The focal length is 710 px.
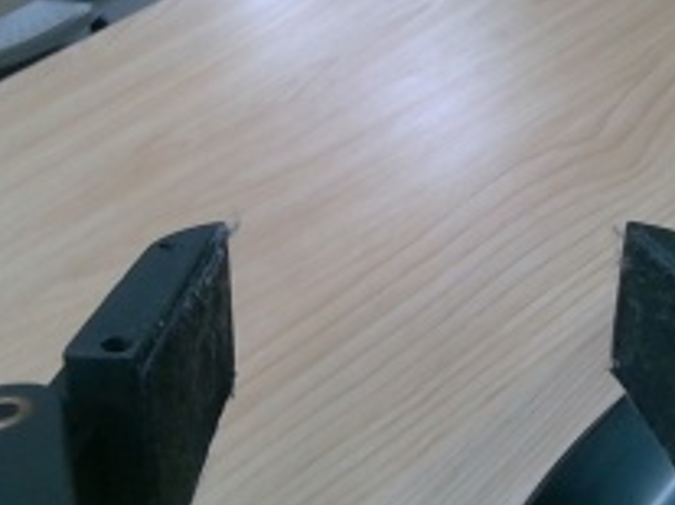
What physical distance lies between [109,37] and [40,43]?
4.797 ft

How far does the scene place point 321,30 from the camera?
432 millimetres

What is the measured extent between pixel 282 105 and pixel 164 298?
0.32 metres

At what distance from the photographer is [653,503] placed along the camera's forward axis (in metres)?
0.11

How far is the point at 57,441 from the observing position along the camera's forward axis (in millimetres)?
63

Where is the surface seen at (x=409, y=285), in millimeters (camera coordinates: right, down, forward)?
(28, 13, 280)

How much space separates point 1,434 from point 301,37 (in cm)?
39.8

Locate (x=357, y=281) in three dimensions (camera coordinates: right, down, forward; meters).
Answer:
(0.008, 0.012, 0.287)

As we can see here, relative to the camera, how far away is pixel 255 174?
0.35 m

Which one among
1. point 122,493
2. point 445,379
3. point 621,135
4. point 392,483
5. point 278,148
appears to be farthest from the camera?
point 278,148

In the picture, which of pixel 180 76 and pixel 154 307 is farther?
pixel 180 76

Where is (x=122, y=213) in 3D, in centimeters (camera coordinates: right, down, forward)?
(-10.8, -2.0, 35.7)

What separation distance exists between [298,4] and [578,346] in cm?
31.5

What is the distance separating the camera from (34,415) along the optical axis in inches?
2.63

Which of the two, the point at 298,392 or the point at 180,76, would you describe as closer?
the point at 298,392

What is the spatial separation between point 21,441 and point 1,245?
333 mm

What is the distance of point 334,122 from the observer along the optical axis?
36.4cm

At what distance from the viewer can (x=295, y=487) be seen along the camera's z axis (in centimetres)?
23.4

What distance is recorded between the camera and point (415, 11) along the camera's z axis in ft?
1.38

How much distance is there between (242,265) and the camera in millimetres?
310

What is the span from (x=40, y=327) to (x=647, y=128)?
28.1 cm

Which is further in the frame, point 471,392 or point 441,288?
point 441,288

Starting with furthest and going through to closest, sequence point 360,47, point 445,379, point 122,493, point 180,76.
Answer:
point 180,76, point 360,47, point 445,379, point 122,493
